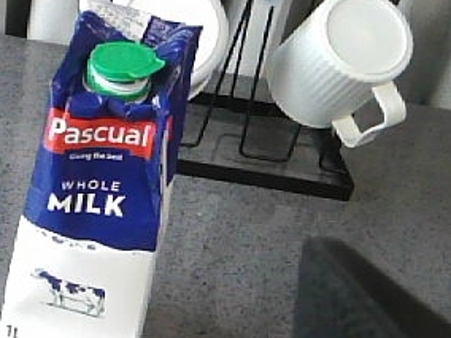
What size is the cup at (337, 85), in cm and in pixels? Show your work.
Actual span ≈ 11.6 cm
Edge pixels: (300, 123), (404, 19)
Apparent span = √((404 - 300)² + (123 - 19)²) = 147 px
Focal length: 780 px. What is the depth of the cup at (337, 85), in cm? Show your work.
Distance from the camera = focal length × actual span / apparent span = 780 × 11.6 / 147 = 61.6 cm
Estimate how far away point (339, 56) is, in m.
0.565
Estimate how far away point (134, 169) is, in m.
0.361
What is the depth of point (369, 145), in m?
0.746
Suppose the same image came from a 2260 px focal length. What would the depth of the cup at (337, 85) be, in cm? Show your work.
Distance from the camera = focal length × actual span / apparent span = 2260 × 11.6 / 147 = 178.3 cm
